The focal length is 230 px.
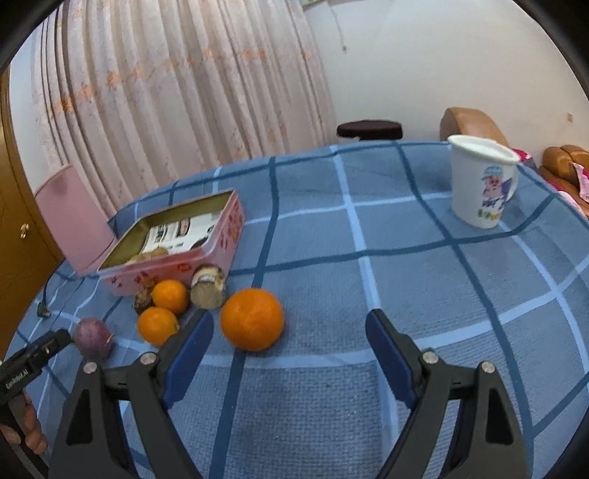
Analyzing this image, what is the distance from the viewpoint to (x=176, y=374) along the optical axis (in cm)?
6.7

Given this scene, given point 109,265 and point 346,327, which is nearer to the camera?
point 346,327

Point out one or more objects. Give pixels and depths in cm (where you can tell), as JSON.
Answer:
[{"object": "purple round fruit", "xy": [92, 337]}, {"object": "white printed cup", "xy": [480, 184]}, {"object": "pink tin box", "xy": [220, 235], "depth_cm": 23.5}]

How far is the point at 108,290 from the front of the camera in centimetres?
26.9

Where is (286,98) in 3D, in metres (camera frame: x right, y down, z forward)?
(-0.015, -1.326, 1.625)

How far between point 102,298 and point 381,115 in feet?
8.451

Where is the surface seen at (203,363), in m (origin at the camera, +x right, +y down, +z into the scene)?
(-0.068, 0.089, 0.156)

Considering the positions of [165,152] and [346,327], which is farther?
[165,152]

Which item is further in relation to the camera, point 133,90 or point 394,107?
point 394,107

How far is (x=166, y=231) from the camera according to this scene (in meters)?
0.355

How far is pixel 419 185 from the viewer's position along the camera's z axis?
0.281 m

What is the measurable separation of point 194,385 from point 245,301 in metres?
0.080

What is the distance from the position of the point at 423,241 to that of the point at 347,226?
0.090 meters

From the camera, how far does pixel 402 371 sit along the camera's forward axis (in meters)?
0.066

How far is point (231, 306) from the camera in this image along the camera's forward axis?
0.155m

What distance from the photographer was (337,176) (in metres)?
0.318

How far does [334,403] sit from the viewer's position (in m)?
0.115
